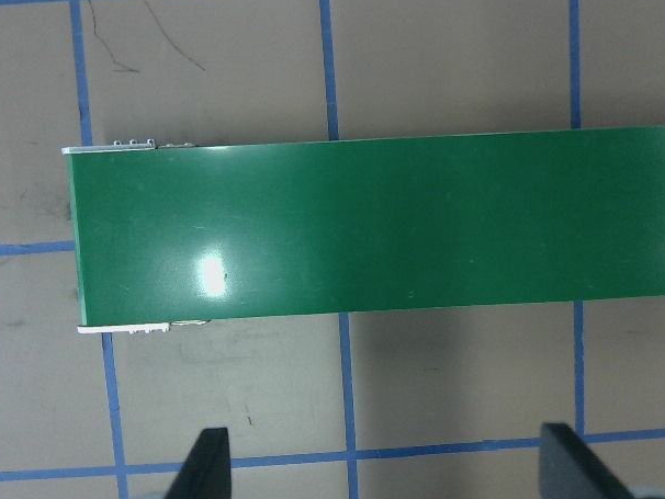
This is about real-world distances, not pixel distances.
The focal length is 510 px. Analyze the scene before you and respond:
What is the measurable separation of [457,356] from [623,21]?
1.223 ft

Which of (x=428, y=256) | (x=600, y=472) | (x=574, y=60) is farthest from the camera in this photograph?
(x=574, y=60)

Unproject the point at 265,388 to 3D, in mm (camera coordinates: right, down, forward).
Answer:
(-69, 144, 524)

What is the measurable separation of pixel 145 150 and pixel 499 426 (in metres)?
0.438

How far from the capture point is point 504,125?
50.2cm

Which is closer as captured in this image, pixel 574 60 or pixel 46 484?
pixel 574 60

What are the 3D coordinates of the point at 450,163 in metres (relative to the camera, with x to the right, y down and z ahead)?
(0.103, -0.075, 0.440)

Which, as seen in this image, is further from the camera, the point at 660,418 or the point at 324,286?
the point at 660,418

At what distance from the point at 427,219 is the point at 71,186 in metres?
0.309

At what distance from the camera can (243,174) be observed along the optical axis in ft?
1.451

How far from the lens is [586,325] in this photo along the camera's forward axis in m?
0.516

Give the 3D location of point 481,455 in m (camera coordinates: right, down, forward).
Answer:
(0.156, 0.217, 0.528)

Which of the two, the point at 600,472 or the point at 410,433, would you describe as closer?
the point at 600,472

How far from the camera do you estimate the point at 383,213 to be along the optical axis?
0.444 m

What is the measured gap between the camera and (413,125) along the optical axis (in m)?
0.503

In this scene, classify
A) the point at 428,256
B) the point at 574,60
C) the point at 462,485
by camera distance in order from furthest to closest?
the point at 462,485 > the point at 574,60 > the point at 428,256

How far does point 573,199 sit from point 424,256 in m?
0.140

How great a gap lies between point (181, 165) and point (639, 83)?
0.449 metres

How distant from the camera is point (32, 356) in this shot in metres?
0.523

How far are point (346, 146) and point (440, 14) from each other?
0.177 m

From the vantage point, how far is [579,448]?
126 millimetres

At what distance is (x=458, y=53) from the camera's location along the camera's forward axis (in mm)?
497

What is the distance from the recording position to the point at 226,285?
0.449 m
